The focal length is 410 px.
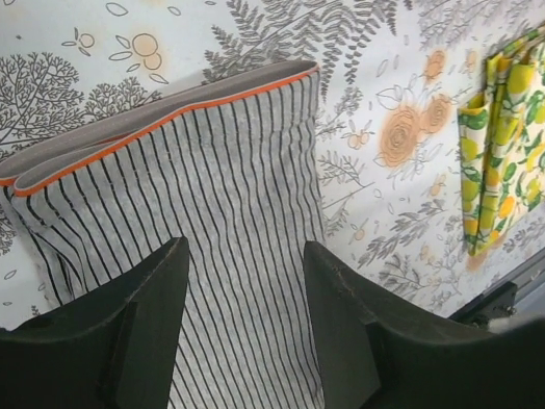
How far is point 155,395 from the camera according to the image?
99 mm

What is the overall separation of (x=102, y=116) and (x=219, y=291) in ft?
0.393

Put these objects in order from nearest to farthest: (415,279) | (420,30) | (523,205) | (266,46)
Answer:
1. (266,46)
2. (420,30)
3. (415,279)
4. (523,205)

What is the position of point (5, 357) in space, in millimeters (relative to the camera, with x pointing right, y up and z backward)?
(-29, -17, -43)

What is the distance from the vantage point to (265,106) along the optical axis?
0.197 m

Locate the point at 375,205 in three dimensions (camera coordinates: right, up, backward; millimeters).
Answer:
(78, -1, -312)

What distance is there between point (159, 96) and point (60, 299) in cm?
10.6

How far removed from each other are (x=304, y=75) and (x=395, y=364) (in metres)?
0.169

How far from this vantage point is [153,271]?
0.106m

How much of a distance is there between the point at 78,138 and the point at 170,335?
0.098 meters

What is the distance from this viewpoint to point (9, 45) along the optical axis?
0.479ft

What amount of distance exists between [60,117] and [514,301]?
0.598m

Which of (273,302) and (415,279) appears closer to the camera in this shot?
(273,302)

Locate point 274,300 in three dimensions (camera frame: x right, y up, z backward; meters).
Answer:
(0.001, -0.062, -0.265)

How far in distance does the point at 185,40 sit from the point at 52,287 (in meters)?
0.130

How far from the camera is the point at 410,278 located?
0.382 meters

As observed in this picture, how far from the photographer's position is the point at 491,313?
1.679 feet

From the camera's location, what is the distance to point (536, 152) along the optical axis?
1.323 ft

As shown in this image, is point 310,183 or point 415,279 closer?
point 310,183

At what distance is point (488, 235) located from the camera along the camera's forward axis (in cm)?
39.9

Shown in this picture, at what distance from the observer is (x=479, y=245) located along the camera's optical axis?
407 millimetres

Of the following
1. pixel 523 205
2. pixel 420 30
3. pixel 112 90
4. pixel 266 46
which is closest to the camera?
pixel 112 90

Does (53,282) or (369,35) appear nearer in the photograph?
(53,282)
